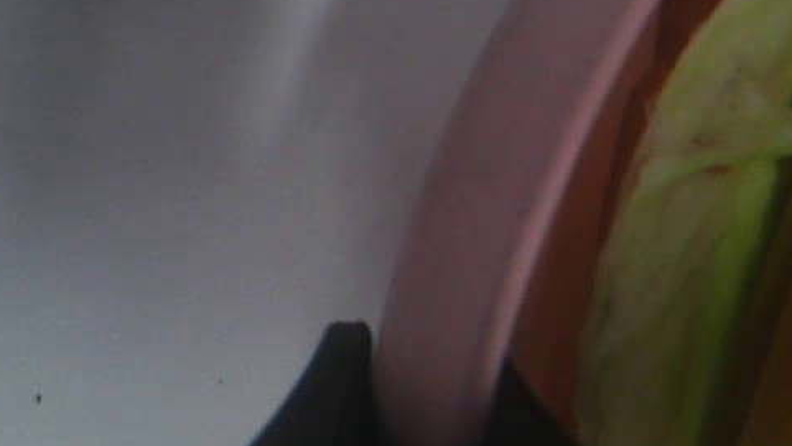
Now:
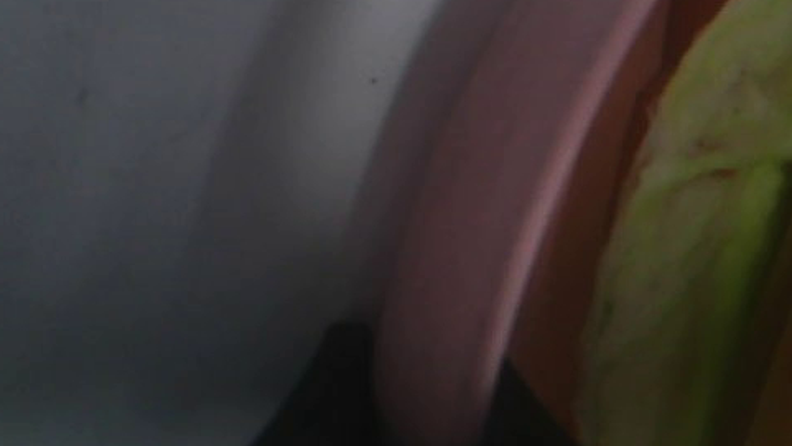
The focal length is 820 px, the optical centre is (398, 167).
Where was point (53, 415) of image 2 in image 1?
[51, 149]
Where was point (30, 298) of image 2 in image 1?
[39, 67]
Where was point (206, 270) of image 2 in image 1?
[152, 72]
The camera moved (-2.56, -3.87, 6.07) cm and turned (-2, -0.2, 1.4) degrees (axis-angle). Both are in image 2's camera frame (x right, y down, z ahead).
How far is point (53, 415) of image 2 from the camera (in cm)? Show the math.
Match in image 1: (51, 149)
Lens distortion: small
Corrected for the turn = (51, 149) rotated by (2, 0.2, -1.4) degrees = (53, 129)
Parallax in y = 129 − 415 = -286 px
Pixels from centre = 129 − 167 = -38 px
Depth = (focal length × move down − pixels from centre × move ahead) ÷ parallax = (820 × (-3.87) − (-38) × 6.07) ÷ (-286) = (-3173.4 − (-230.66)) ÷ (-286) = -2942.74 ÷ (-286) = 10.3 cm
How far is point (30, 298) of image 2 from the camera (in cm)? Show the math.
Match in image 1: (39, 67)
Lens distortion: small
Corrected for the turn = (39, 67) rotated by (2, 0.2, -1.4) degrees = (38, 47)
Parallax in y = 47 − 298 = -251 px
Pixels from centre = 47 − 167 = -120 px
Depth = (focal length × move down − pixels from centre × move ahead) ÷ parallax = (820 × (-3.87) − (-120) × 6.07) ÷ (-251) = (-3173.4 − (-728.4)) ÷ (-251) = -2445 ÷ (-251) = 9.7 cm
